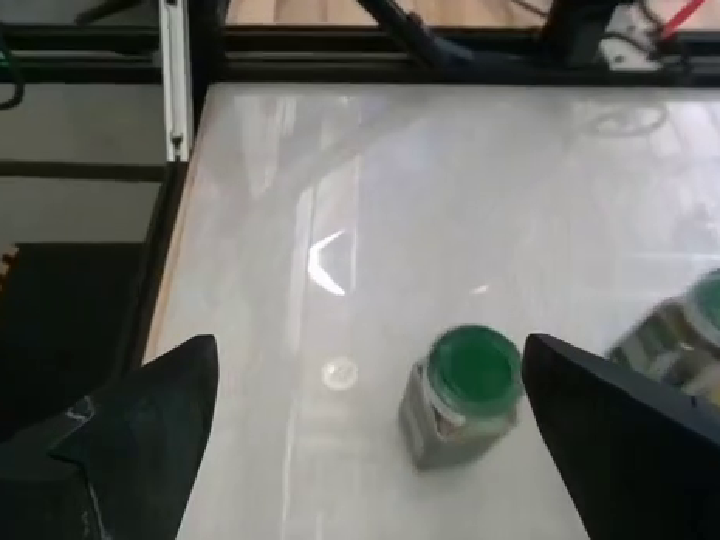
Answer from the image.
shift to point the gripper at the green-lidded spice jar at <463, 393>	right 1.8 inches and down 2.6 inches
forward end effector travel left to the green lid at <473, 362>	4.0 inches
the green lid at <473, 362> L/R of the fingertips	right
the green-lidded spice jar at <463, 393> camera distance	8.6 inches
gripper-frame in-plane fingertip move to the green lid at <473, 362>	right 2.0 inches and down 2.3 inches
